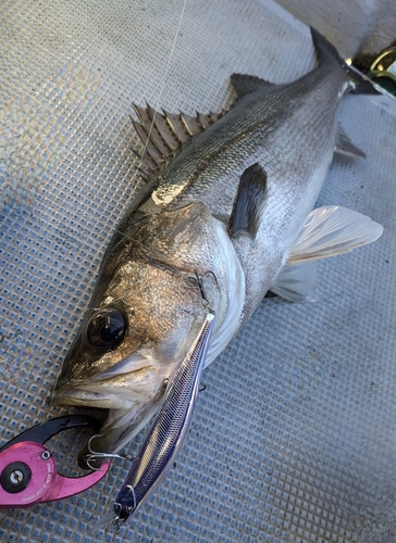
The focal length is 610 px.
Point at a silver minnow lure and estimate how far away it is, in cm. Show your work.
Location: (164, 429)
Endpoints: (116, 525), (212, 316)
Apparent span = sqrt((212 - 116)^2 + (525 - 316)^2) = 230 px
Actual span: about 12.5 cm
Depth = focal length * actual span / apparent span = 610 * 12.5 / 230 = 33.2 cm
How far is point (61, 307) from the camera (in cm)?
45.8
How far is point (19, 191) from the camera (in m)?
0.493
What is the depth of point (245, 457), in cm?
45.6
